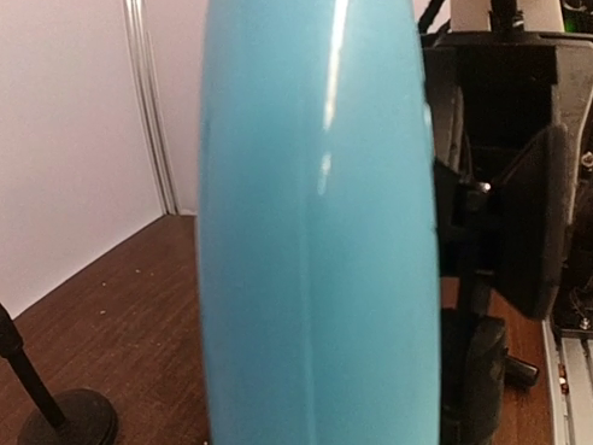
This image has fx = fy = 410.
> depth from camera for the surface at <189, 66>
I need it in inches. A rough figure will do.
The depth is 30 inches.
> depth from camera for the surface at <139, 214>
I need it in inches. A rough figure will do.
The depth is 33 inches.
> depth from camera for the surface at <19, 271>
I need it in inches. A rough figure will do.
The depth is 22 inches.
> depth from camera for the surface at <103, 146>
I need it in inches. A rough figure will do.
The depth is 29 inches.
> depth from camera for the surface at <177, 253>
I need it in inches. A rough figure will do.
The depth is 26 inches.
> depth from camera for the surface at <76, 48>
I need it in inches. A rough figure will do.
The depth is 25 inches.
